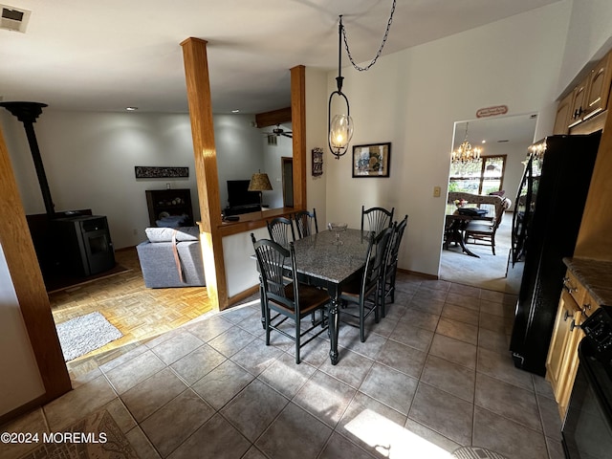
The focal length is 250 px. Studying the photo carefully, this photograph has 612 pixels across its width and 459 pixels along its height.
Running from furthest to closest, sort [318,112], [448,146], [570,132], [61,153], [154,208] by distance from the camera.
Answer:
[154,208] → [61,153] → [318,112] → [448,146] → [570,132]

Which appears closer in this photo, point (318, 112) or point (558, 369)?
point (558, 369)

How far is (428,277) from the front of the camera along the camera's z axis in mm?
3408

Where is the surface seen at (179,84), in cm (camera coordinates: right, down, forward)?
(-185, -212, 363)

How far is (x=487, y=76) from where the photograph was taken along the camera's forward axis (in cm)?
270

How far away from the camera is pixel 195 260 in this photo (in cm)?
327

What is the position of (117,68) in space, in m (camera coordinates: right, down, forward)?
(-2.22, -1.89, 2.92)

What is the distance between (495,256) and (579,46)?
3134 mm

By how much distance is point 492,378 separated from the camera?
1.77 metres

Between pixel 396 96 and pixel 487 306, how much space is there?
2.76m

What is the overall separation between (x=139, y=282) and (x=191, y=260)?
108cm

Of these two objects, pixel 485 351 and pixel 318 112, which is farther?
pixel 318 112

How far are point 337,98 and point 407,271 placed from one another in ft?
9.07

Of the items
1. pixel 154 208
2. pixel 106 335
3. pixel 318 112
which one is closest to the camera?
pixel 106 335

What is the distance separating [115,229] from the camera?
524 cm

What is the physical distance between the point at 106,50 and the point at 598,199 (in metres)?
4.17

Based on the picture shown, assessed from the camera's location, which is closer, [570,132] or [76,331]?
[570,132]

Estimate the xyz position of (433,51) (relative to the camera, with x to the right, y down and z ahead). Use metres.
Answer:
(1.50, -2.10, 2.93)

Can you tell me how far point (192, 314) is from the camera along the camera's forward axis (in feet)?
8.91

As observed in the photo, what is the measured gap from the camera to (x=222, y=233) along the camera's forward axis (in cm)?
271

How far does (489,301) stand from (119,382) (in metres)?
3.55

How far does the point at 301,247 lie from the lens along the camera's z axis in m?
2.42

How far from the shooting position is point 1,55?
2.41 meters
